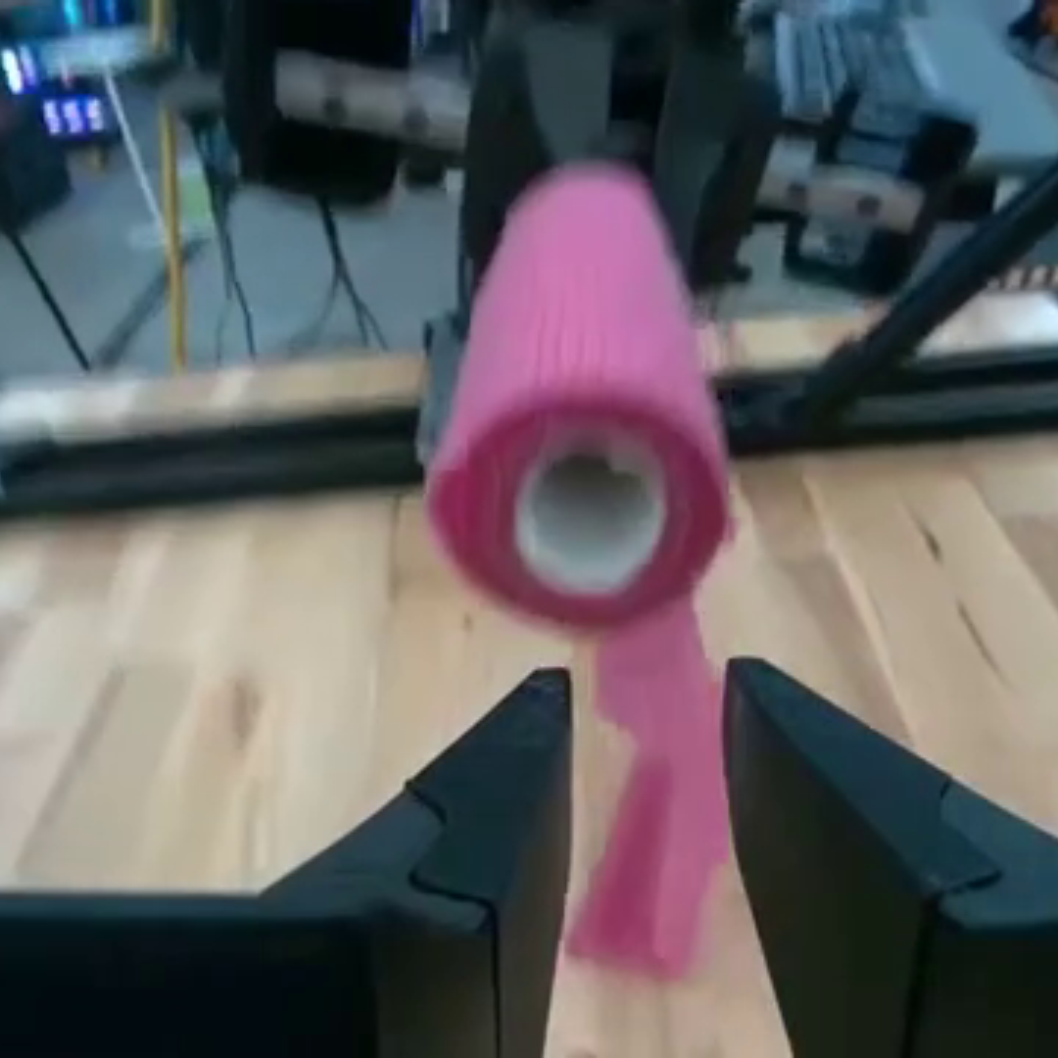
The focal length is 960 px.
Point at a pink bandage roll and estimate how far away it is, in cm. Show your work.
Position in the image: (580, 459)
Opposite edges: (462, 570), (703, 570)
Apparent size = 703 − 462 = 241 px
Real size ≈ 2.7 cm
Distance from the camera = focal length × real size / apparent size = 960 × 2.7 / 241 = 10.8 cm
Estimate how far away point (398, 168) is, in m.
0.251
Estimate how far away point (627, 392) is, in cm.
10.3
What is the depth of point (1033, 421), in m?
0.543
